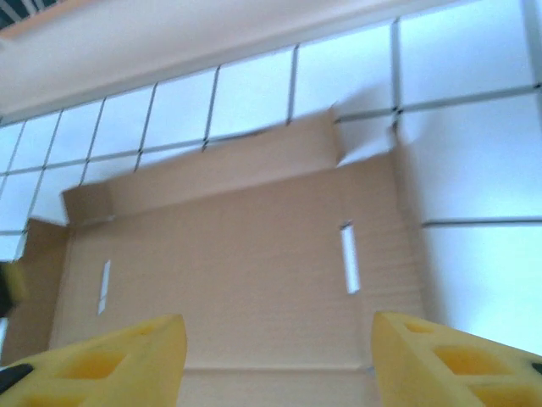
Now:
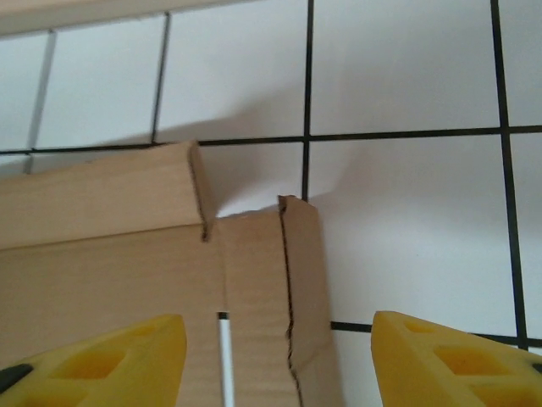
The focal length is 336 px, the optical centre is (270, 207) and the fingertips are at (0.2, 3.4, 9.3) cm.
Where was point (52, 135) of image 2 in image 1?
[218, 129]
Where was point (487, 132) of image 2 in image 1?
[524, 93]
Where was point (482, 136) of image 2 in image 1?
[521, 97]
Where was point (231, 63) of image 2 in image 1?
[343, 70]
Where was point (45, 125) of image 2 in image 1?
[213, 123]
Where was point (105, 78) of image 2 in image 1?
[254, 90]
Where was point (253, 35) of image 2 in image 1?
[358, 51]
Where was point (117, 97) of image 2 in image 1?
[262, 101]
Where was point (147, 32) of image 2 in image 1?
[282, 59]
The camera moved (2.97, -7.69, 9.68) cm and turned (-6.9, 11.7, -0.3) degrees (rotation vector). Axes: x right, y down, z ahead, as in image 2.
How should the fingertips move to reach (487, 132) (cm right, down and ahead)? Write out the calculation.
In image 1: (524, 93)
Lens distortion: small
With the camera's turn undone = (524, 93) rotated by (6.9, -11.7, 0.3) degrees = (439, 64)
Disparity in y = 64 - 132 = -68 px
Pixels from centre = 64 - 207 = -143 px
Depth = (focal length * move down - pixels from centre * move ahead) / disparity = (336 * (-7.69) - (-143) * 9.68) / (-68) = (-2583.84 - (-1384.24)) / (-68) = -1199.6 / (-68) = 17.6 cm
Right of the camera = (x - centre x) * depth / focal length = (487 - 270) * 17.6 / 336 = 11.4 cm
Down from the camera = (y - centre y) * depth / focal length = (132 - 207) * 17.6 / 336 = -3.9 cm
Offset = (right, down, depth) - fingertips = (11.4, -3.9, 17.6) - (0.2, 3.4, 9.3) = (11.2, -7.3, 8.3) cm
If I closed now, would that point be between the fingertips? no
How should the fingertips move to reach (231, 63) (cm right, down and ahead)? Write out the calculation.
In image 1: (343, 70)
Lens distortion: small
With the camera's turn undone = (343, 70) rotated by (6.9, -11.7, 0.3) degrees = (276, 24)
Disparity in x = 276 - 231 = 45 px
Pixels from centre = 276 - 270 = 6 px
Depth = (focal length * move right - pixels from centre * move ahead) / disparity = (336 * 2.97 - 6 * 9.68) / 45 = (997.92 - 58.08) / 45 = 939.84 / 45 = 20.9 cm
Right of the camera = (x - centre x) * depth / focal length = (231 - 270) * 20.9 / 336 = -2.4 cm
Down from the camera = (y - centre y) * depth / focal length = (63 - 207) * 20.9 / 336 = -9.0 cm
Offset = (right, down, depth) - fingertips = (-2.4, -9.0, 20.9) - (0.2, 3.4, 9.3) = (-2.6, -12.4, 11.6) cm
If I closed now, would that point be between the fingertips? no
